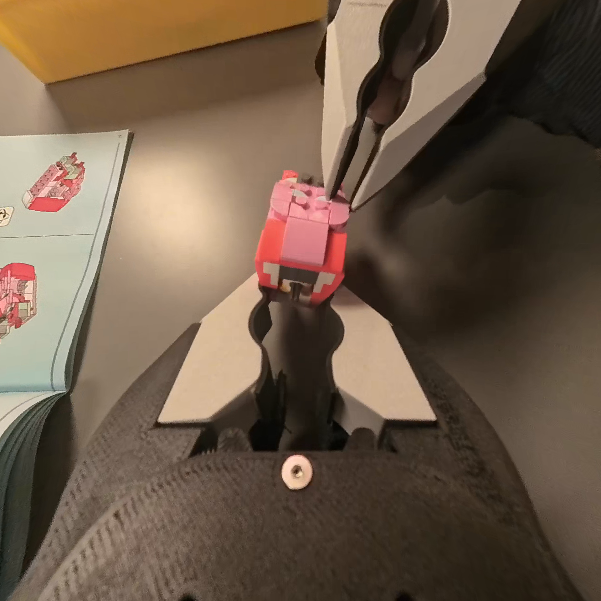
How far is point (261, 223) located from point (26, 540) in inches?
7.95

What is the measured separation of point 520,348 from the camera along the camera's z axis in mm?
145

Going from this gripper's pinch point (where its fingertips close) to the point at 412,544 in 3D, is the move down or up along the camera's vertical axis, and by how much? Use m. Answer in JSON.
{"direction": "down", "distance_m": 0.055}

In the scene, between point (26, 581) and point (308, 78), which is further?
point (308, 78)

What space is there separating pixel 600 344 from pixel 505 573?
17.6cm

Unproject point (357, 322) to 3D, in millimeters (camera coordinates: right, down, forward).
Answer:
(22, 9, 96)

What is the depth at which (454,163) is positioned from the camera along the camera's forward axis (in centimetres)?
18.8

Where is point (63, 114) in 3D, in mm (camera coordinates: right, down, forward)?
(-199, -156, 212)

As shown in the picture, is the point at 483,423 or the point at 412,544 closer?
the point at 412,544

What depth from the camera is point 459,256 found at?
0.538 feet

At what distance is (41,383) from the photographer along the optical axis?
0.139 metres

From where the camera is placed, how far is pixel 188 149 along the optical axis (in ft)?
0.647

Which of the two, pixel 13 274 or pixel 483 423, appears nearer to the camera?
pixel 483 423

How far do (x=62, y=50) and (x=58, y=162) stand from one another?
0.323 ft

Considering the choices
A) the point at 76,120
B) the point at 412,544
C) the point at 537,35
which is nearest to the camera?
the point at 412,544

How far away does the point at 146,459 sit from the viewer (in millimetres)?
55

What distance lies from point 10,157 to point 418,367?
0.317m

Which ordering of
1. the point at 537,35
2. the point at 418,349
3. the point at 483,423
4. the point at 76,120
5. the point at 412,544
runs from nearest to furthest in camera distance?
1. the point at 412,544
2. the point at 483,423
3. the point at 418,349
4. the point at 537,35
5. the point at 76,120

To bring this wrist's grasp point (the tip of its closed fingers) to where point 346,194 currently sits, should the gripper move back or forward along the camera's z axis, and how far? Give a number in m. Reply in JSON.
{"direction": "forward", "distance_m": 0.022}

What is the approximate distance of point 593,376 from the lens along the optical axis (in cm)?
13.9

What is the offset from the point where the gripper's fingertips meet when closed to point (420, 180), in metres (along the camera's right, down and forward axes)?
(0.087, -0.072, 0.031)

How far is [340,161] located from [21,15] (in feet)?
0.908

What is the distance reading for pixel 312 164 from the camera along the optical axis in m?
0.190

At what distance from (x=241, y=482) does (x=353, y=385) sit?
0.122ft

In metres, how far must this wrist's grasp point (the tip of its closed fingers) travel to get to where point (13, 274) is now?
0.187

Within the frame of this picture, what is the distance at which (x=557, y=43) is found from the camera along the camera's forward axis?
0.497ft

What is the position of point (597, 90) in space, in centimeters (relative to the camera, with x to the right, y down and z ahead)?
(18.9, -13.4, 16.1)
